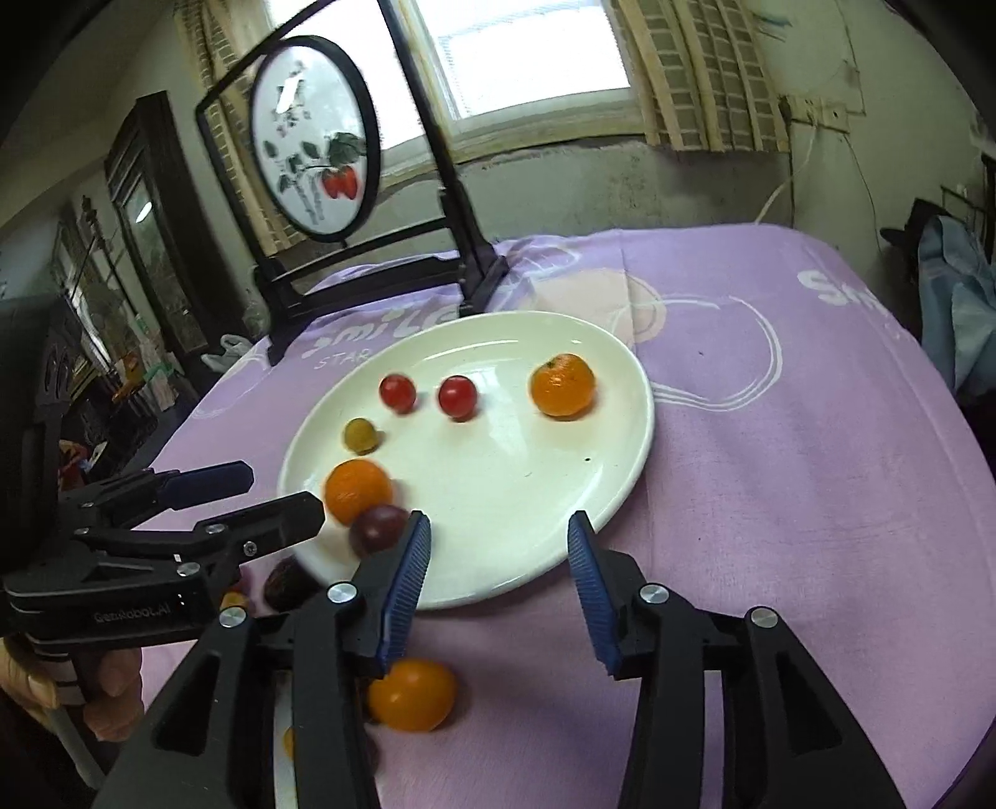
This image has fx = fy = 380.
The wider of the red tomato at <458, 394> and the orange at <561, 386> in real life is the orange.
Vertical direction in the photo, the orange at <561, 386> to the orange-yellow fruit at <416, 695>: down.
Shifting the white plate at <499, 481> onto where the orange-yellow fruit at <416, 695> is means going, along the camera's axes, 0.033 m left, 0.076 m down and 0.104 m back.
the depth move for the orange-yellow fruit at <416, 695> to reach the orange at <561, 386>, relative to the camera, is farther
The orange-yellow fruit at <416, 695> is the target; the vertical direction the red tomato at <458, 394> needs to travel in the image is down.
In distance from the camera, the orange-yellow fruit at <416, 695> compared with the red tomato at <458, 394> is closer.
